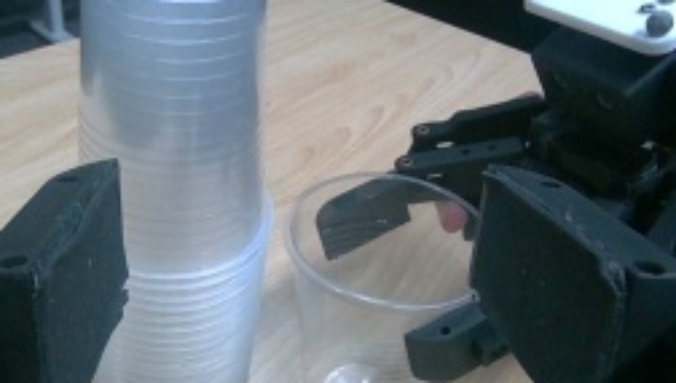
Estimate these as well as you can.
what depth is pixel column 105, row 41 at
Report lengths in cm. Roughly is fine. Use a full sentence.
The estimated depth of pixel column 105, row 41 from the camera is 15 centimetres.
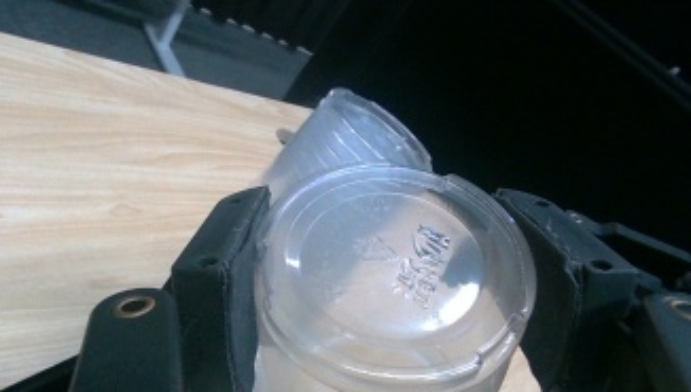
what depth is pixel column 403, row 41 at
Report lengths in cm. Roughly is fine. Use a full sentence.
The estimated depth of pixel column 403, row 41 from the camera is 149 centimetres.
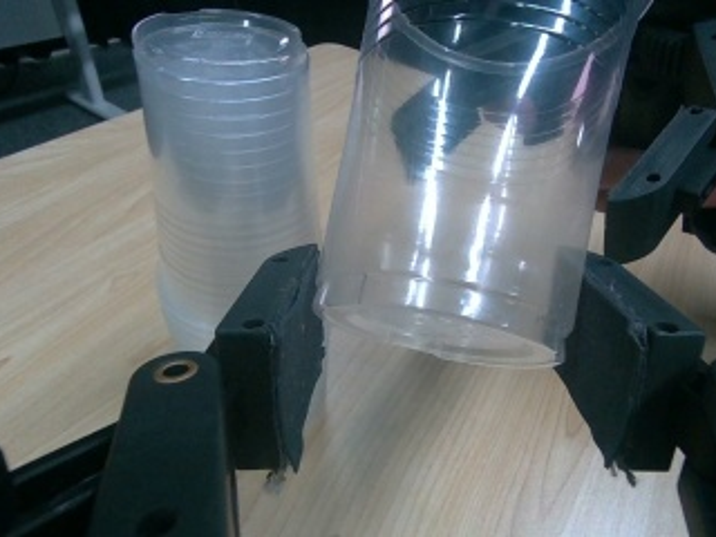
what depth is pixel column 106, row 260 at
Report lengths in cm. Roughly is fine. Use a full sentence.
The estimated depth of pixel column 106, row 260 from the camera is 34 centimetres.
